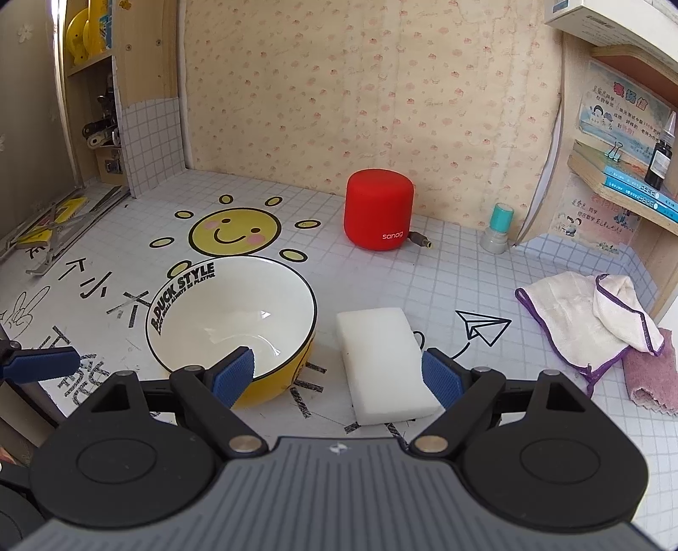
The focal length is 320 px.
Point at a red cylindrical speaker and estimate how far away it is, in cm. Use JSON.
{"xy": [380, 196], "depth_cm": 32.5}
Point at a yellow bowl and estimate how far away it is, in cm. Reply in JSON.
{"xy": [222, 304], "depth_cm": 23.9}
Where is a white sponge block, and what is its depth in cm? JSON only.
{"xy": [382, 354], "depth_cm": 23.3}
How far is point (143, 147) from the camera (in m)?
0.428
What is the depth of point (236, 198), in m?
0.459
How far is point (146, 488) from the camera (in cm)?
3.8
